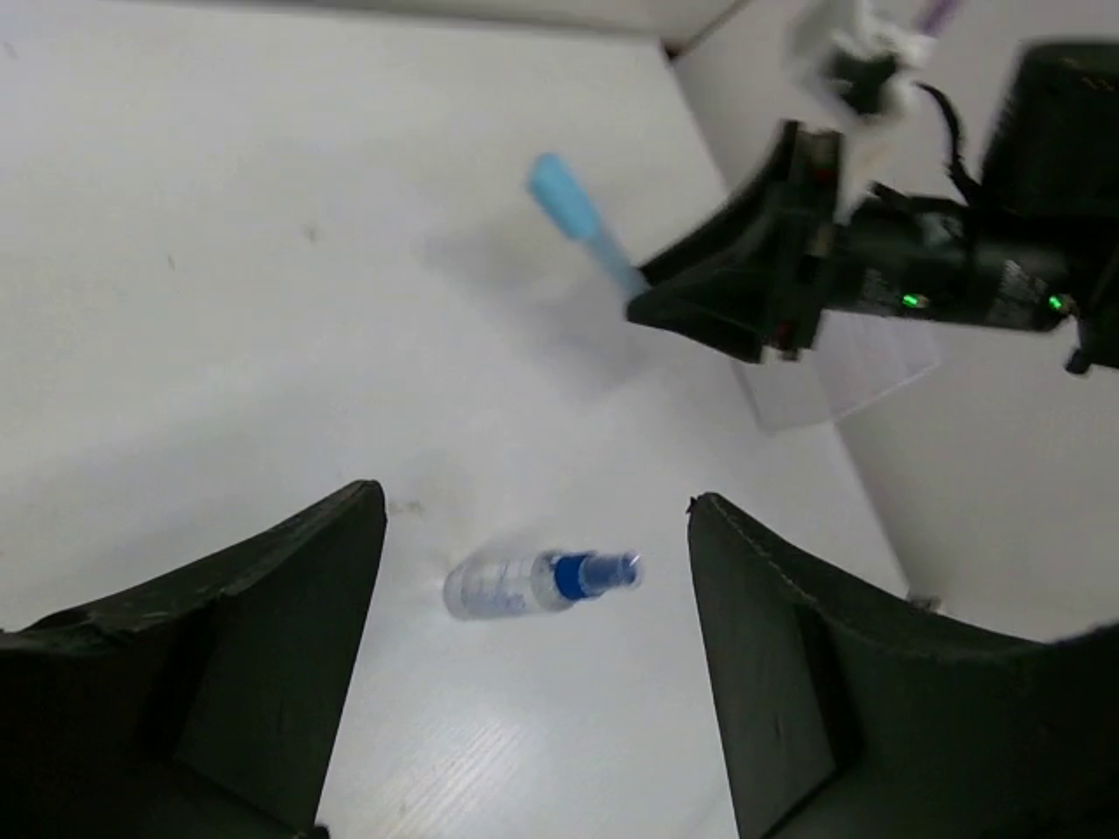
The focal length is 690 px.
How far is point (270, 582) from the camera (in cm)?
9.3
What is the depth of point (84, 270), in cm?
31.0
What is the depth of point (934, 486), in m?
0.801
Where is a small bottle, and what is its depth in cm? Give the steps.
Pixel: (492, 584)
Edge pixels: (540, 553), (544, 612)
Apparent size = √((544 - 540)² + (612 - 553)²) = 59 px
Real size ≈ 2.9 cm
Distance = focal length × real size / apparent size = 690 × 2.9 / 59 = 33.9 cm
